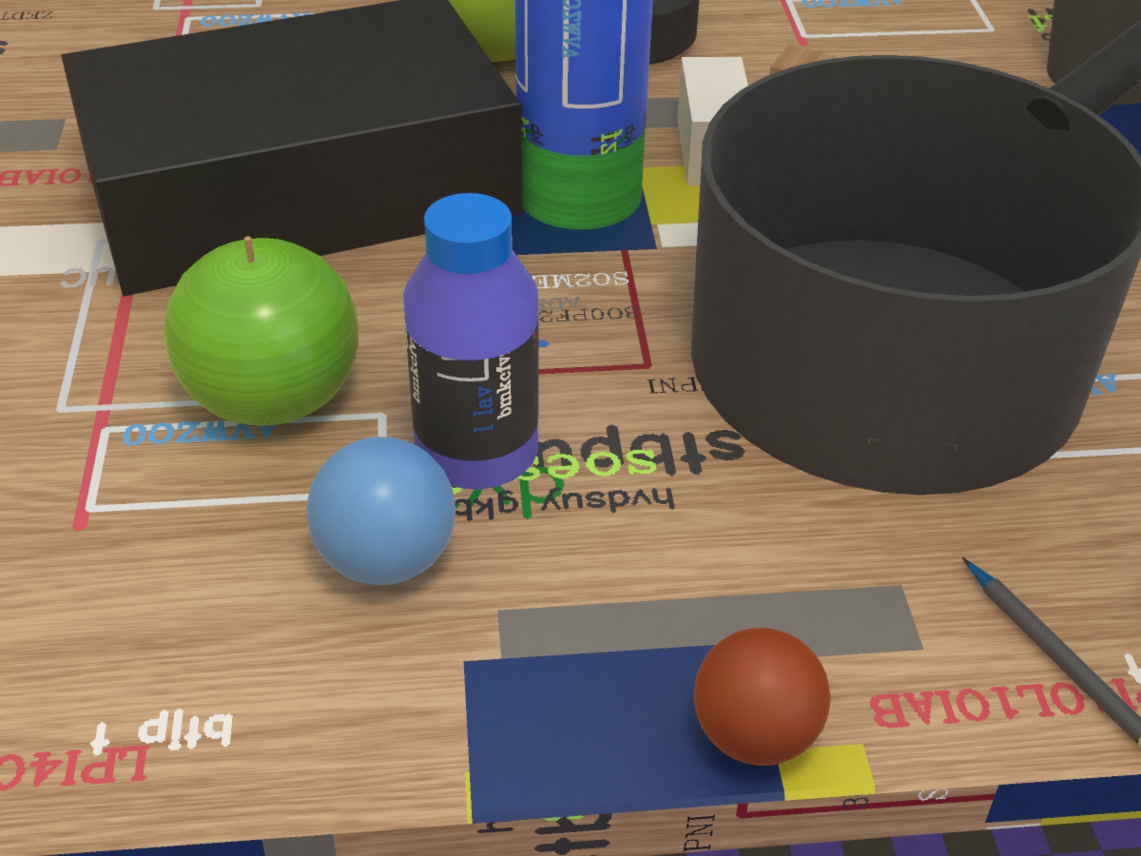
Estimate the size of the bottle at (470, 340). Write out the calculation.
Actual size ≈ 11.4 cm
Endpoints: (470, 193), (470, 488)
Size in the image = 488 - 193 = 295 px
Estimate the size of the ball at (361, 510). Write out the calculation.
Actual size ≈ 5.0 cm
Endpoints: (306, 510), (454, 510)
Size in the image = 454 - 306 = 148 px
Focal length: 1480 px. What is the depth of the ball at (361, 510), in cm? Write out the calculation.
Depth = focal length × actual size / size in the image = 1480 × 5.0 / 148 = 50.0 cm
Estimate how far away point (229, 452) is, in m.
0.579
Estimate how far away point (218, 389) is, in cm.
55.3
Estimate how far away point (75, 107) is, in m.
0.653
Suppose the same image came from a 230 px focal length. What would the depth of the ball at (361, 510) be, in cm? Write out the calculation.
Depth = focal length × actual size / size in the image = 230 × 5.0 / 148 = 7.8 cm
